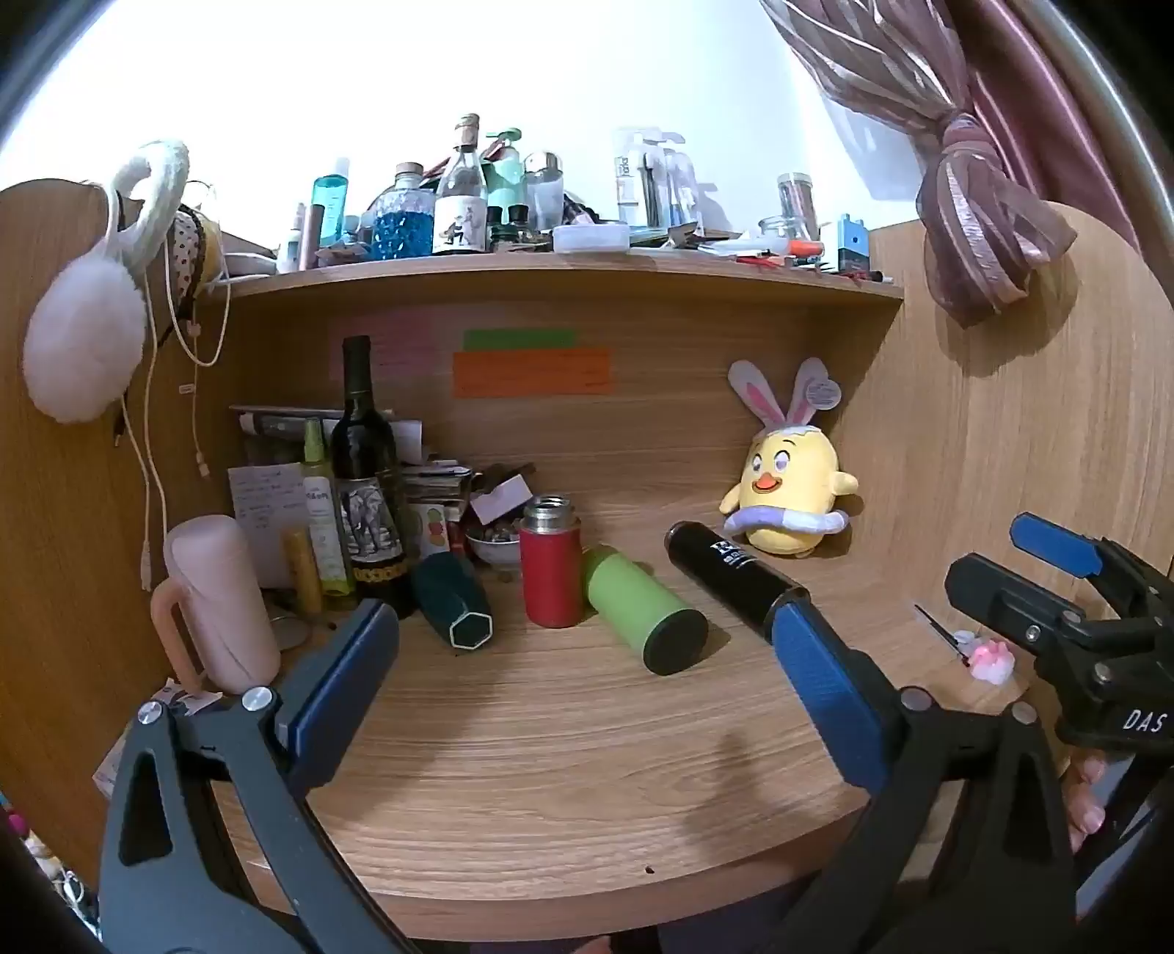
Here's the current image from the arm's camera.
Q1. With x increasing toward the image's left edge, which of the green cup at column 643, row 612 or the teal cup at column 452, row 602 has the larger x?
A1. The teal cup

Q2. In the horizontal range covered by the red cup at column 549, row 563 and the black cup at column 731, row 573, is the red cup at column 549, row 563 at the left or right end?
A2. Left

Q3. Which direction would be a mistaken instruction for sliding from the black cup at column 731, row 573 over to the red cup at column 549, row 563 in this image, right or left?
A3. Right

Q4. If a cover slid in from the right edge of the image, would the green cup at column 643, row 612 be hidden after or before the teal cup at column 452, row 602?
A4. Before

